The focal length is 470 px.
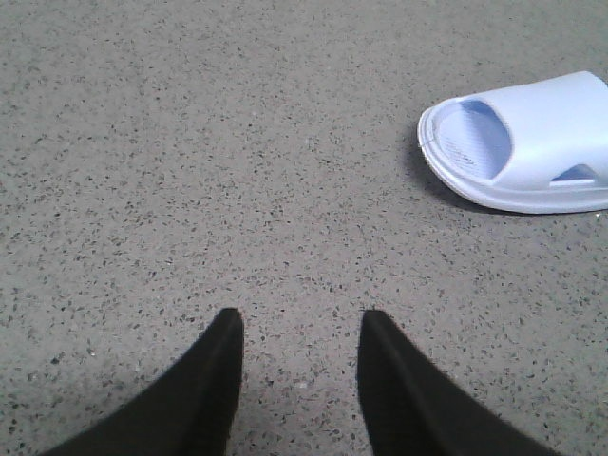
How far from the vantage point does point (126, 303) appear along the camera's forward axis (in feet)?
0.768

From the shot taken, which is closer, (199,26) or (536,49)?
(199,26)

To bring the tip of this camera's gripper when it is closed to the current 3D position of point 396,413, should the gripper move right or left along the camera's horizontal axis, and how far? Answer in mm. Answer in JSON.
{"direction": "right", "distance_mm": 19}

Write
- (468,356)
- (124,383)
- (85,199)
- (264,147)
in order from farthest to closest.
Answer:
(264,147), (85,199), (468,356), (124,383)

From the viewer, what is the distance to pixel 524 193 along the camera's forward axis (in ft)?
0.961

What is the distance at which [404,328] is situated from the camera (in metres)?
0.102

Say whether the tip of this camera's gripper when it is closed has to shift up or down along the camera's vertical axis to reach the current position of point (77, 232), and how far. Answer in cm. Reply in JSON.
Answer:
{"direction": "up", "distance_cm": 2.1}

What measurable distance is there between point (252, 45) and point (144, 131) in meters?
0.126

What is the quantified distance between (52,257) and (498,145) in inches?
10.72

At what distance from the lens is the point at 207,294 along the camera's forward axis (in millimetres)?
243

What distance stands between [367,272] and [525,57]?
28.9 cm

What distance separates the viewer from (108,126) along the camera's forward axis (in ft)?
0.991

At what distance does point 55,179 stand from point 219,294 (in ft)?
0.393

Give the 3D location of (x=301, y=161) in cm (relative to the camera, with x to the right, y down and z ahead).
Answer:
(-0.2, -3.2, 31.0)

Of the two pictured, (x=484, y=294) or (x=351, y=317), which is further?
(x=484, y=294)

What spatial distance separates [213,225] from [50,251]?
0.084 metres

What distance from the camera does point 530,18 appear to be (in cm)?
47.5

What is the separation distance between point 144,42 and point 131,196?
149mm

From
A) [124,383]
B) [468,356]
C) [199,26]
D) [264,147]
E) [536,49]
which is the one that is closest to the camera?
[124,383]

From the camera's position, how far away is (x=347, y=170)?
1.023 feet

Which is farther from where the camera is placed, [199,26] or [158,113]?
[199,26]

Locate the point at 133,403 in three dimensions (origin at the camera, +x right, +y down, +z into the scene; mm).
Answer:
(-27, 30, 74)

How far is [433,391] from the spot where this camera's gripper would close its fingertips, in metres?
0.043

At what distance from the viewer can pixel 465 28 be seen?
0.445 m

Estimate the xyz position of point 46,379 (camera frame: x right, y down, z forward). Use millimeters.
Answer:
(-114, 75, 208)

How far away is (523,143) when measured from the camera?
0.287 metres

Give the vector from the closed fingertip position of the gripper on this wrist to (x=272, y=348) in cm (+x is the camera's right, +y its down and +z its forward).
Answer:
(-1.6, 3.6, 11.6)
